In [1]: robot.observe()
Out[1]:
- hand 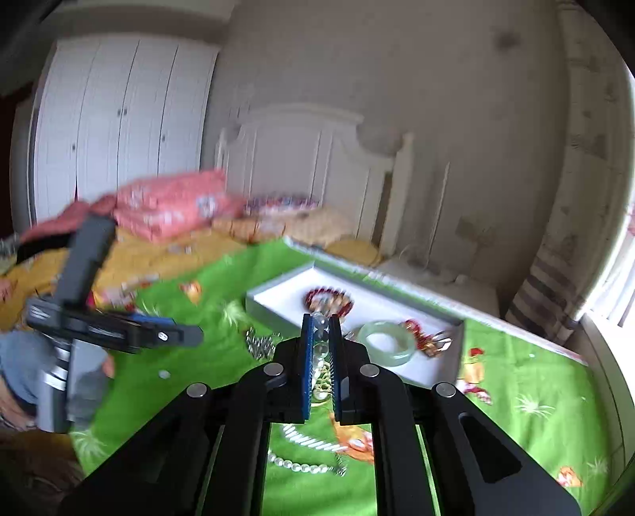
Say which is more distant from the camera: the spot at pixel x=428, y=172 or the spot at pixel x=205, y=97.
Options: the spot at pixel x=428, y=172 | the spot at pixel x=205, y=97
the spot at pixel x=205, y=97
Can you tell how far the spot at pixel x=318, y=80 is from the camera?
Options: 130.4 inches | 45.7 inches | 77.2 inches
45.7 inches
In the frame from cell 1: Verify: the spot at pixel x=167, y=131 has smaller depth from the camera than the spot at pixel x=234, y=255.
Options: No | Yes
No
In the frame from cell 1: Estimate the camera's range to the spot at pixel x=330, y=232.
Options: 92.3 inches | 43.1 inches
43.1 inches
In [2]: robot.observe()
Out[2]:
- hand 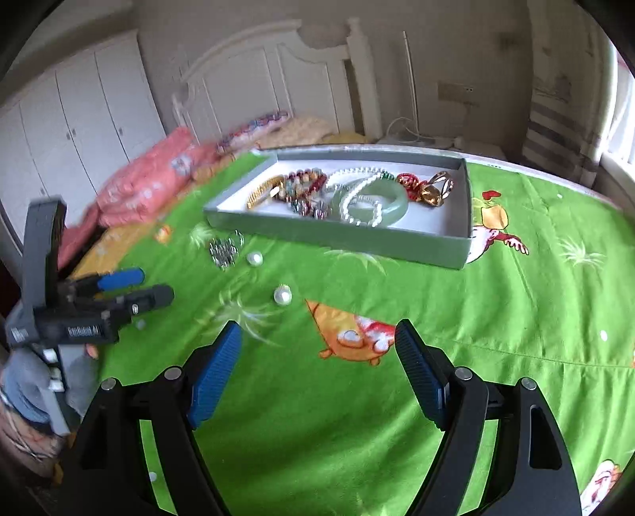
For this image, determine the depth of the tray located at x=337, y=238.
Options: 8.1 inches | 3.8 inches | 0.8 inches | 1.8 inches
8.1 inches
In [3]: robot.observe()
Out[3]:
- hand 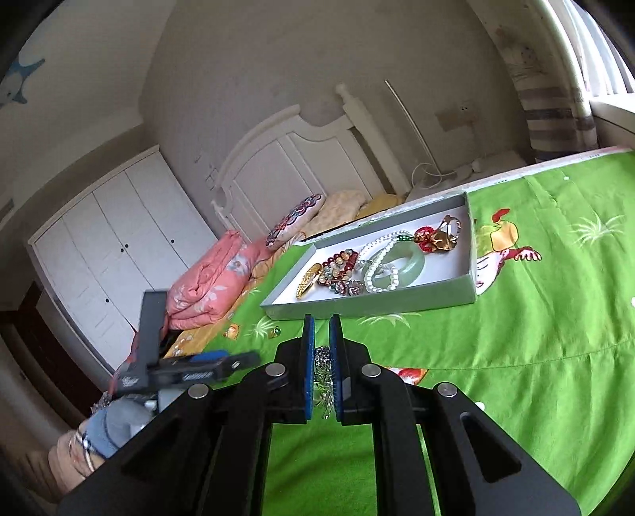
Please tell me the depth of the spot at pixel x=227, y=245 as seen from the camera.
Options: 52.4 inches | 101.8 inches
52.4 inches
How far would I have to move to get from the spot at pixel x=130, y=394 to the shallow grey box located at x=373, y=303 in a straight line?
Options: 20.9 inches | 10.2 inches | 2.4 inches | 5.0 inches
10.2 inches
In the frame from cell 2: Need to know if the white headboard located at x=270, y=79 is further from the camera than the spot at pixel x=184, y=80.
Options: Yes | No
No
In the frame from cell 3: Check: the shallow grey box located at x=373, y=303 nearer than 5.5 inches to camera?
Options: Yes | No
No
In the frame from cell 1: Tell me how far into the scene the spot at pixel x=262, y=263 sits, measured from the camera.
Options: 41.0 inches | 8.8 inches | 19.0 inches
19.0 inches
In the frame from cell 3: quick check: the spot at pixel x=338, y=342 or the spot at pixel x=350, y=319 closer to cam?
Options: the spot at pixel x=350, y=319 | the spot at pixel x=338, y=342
the spot at pixel x=338, y=342
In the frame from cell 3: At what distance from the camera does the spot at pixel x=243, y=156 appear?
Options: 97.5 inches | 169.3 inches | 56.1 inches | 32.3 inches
56.1 inches
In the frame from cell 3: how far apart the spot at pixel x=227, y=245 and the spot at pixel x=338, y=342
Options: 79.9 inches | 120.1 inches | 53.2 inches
53.2 inches
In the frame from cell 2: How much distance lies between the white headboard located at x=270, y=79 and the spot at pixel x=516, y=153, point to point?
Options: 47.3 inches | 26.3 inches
47.3 inches
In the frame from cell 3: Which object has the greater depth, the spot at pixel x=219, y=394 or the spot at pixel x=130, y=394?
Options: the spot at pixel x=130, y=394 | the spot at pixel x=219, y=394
the spot at pixel x=130, y=394
